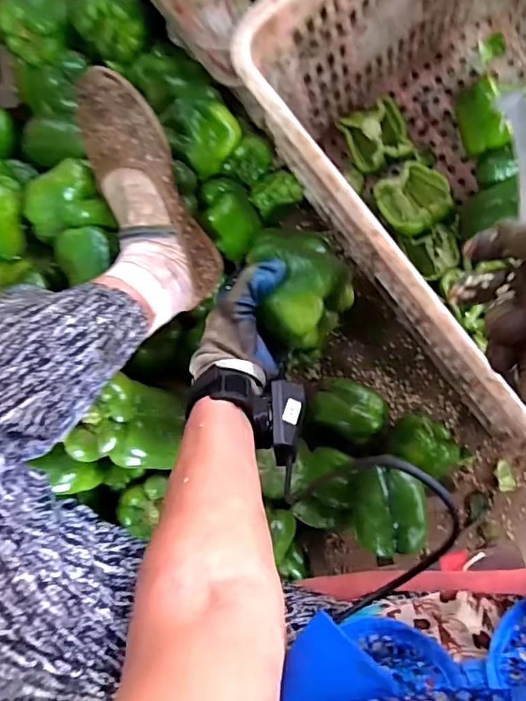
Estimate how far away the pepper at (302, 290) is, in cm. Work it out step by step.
Endpoints: (300, 231), (300, 351)
True span ≈ 11.7 cm
Span in pixels = 351 − 231 = 120 px
Focal length ≈ 530 px
Depth = focal length × true span ÷ span in pixels = 530 × 11.7 ÷ 120 = 51.7 cm
